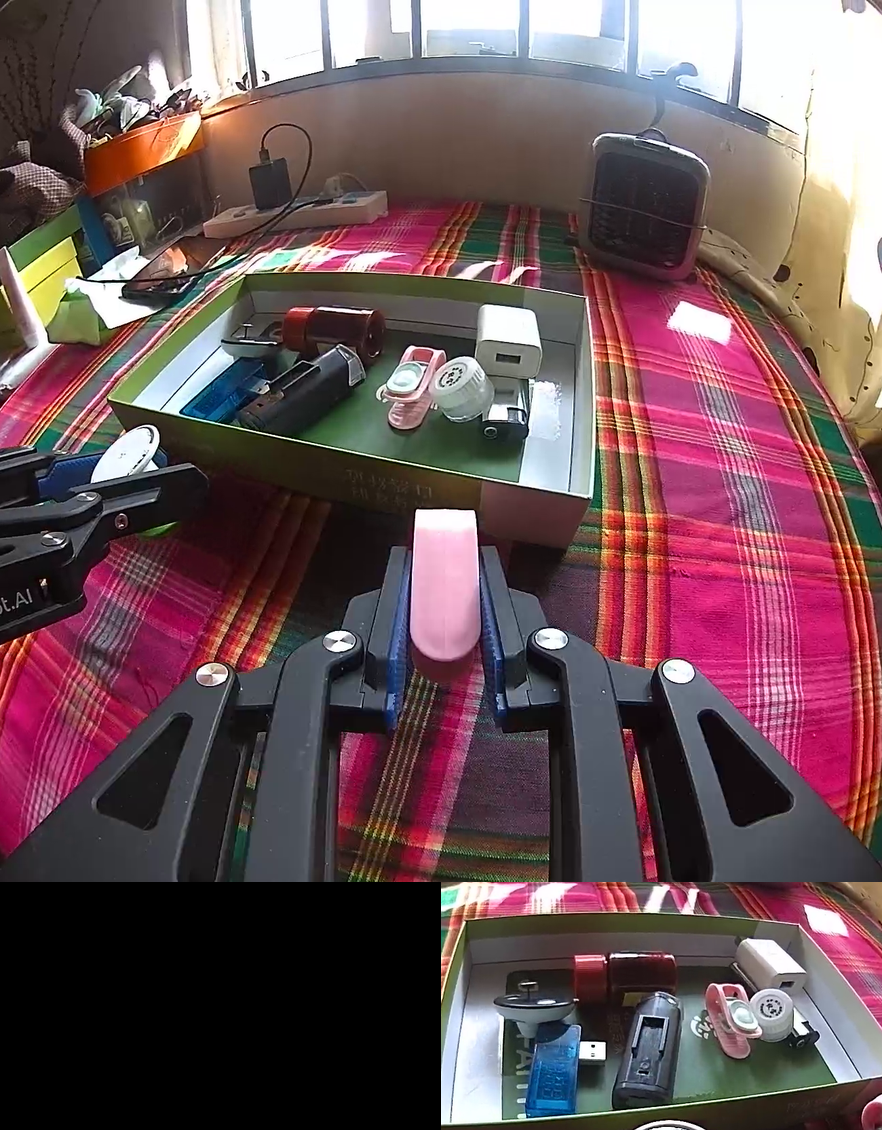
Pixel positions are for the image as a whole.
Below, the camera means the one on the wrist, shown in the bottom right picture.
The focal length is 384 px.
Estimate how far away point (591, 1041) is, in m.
0.203
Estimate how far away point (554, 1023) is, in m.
0.187
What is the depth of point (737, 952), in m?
0.254
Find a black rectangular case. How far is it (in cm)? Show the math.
Position in the image: (646, 1049)
Endpoints: (626, 1048), (677, 1054)
Size in pixels = sqrt((677 - 626)^2 + (1054 - 1048)^2) = 51 px
Physical size ≈ 2.5 cm
Depth = focal length * physical size / size in pixels = 384 * 2.5 / 51 = 18.8 cm
